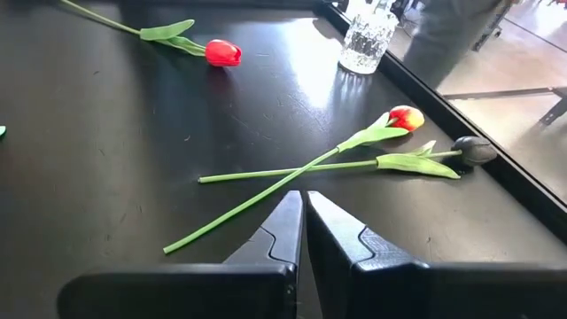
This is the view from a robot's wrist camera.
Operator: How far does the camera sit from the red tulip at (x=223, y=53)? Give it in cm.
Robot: 36.0 cm
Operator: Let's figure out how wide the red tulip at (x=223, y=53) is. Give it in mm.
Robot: 32 mm
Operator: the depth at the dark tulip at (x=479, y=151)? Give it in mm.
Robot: 321 mm
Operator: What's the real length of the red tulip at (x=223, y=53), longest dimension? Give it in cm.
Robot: 4.5 cm
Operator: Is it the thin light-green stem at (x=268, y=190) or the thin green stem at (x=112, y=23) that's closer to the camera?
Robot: The thin light-green stem
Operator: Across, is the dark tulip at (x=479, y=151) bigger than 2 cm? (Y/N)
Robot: Y
